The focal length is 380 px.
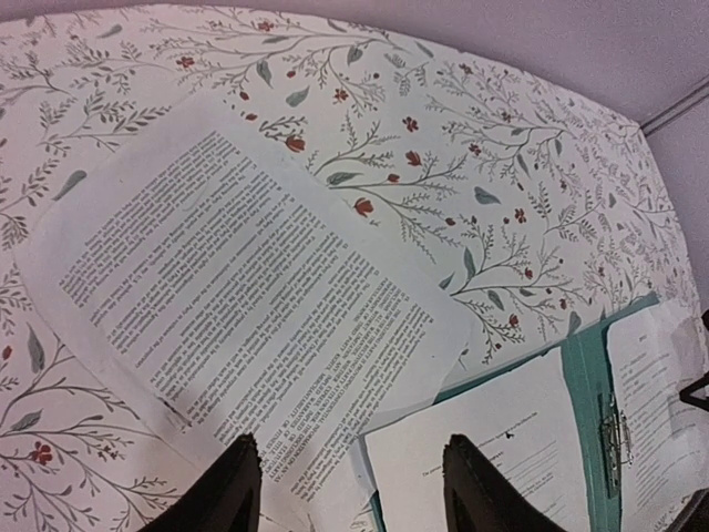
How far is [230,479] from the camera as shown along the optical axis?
2.75 inches

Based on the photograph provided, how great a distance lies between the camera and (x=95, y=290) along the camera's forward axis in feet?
0.67

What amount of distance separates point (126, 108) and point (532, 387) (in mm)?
409

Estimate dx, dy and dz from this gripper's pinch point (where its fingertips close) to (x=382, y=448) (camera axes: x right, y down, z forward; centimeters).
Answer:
(2.0, 7.0, 13.3)

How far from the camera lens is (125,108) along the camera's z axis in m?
0.25

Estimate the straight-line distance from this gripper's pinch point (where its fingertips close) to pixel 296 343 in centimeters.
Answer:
15.3

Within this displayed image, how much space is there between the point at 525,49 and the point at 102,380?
1.909 feet

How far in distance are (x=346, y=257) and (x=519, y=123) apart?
0.29m

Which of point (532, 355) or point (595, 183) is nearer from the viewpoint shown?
point (532, 355)

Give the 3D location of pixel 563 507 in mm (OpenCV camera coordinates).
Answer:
(203, 236, 269)

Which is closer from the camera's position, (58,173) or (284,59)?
(58,173)

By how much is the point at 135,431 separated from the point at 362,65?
0.36 meters

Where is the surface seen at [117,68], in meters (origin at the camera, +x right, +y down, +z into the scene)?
(-0.200, -0.164, 0.252)

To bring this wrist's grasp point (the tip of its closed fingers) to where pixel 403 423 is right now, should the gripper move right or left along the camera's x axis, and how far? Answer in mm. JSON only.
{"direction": "right", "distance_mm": 35}

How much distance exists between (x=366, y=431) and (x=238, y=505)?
177 millimetres

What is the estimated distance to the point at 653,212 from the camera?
1.614ft

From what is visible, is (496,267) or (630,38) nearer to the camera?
(496,267)

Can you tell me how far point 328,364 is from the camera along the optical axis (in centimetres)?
24.4

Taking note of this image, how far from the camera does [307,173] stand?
0.28 meters

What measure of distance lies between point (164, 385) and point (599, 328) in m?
0.41

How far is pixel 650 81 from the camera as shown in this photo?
18.88 inches

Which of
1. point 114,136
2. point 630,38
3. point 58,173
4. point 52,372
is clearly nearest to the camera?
point 52,372

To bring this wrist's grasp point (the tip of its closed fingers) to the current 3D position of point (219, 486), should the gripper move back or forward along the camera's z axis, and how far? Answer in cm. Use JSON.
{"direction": "back", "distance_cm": 2.6}

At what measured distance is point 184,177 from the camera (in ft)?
0.81

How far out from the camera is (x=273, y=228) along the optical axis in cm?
26.0

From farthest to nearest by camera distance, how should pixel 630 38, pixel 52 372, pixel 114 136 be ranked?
pixel 630 38
pixel 114 136
pixel 52 372

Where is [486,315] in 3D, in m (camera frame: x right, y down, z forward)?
(0.114, 0.046, 0.302)
